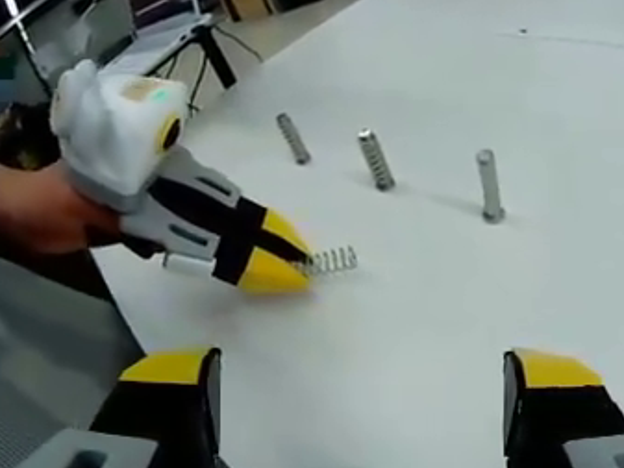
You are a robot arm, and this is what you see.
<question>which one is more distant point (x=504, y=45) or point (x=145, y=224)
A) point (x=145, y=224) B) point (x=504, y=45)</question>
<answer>B</answer>
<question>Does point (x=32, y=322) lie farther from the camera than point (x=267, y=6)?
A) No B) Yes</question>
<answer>A</answer>
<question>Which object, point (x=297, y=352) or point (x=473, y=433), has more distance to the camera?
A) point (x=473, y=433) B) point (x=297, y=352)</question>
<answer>B</answer>
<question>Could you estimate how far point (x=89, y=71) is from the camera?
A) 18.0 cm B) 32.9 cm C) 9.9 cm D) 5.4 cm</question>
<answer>A</answer>
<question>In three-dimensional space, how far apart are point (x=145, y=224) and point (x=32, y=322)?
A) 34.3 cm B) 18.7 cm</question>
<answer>B</answer>
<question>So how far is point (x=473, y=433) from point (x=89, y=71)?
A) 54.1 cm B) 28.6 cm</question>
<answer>B</answer>
